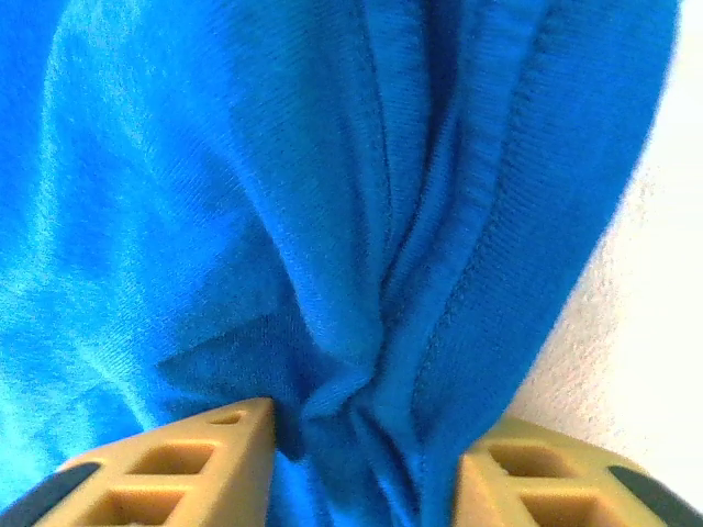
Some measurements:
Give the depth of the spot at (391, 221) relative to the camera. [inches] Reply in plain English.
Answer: Estimated at 2.8 inches.
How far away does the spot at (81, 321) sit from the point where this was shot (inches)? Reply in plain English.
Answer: Somewhere near 3.6 inches.
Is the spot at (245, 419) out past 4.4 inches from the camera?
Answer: no
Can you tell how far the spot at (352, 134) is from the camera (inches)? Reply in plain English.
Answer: Maybe 2.5 inches.
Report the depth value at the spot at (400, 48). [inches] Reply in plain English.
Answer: Roughly 2.4 inches.
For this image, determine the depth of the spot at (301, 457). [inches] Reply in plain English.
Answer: About 3.5 inches.
